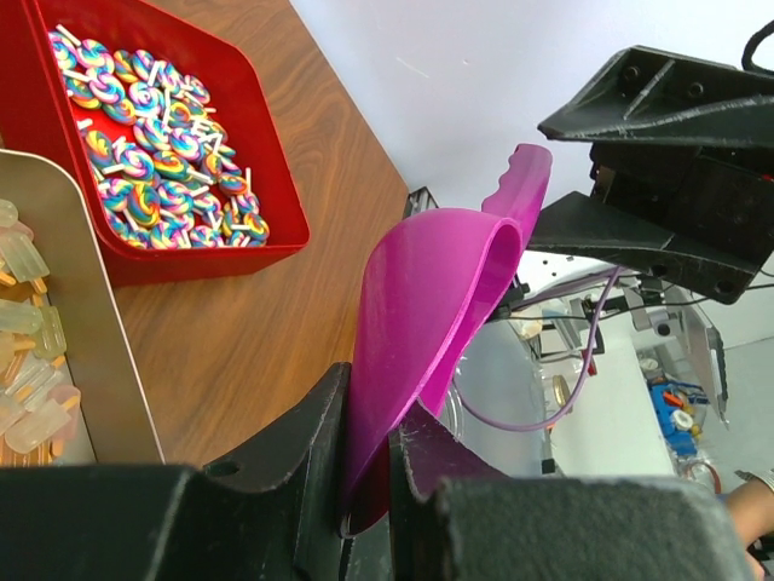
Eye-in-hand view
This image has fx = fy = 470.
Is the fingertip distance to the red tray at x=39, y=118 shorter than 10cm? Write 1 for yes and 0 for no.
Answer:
0
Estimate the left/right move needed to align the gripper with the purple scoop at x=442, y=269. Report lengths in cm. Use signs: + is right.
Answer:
2.1
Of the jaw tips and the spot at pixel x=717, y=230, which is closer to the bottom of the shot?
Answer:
the jaw tips
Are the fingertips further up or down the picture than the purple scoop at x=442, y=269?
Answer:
down
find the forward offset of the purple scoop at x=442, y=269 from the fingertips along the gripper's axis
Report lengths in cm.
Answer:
1.1
